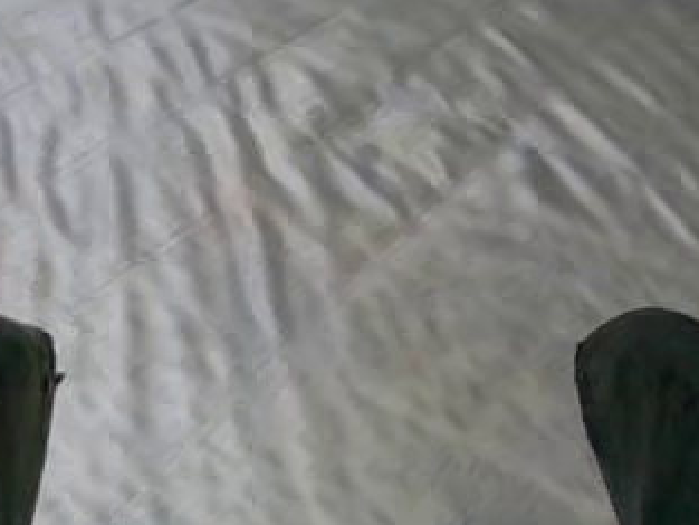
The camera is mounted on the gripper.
What's the distance to the point at (458, 474) from the camera position? Use centimeters. Number only.
40.1
distance from camera to the point at (688, 211)? Use centimeters. Number only.
59.7
Is it the point at (110, 459) or the point at (548, 293) that's closer to the camera?
point at (110, 459)
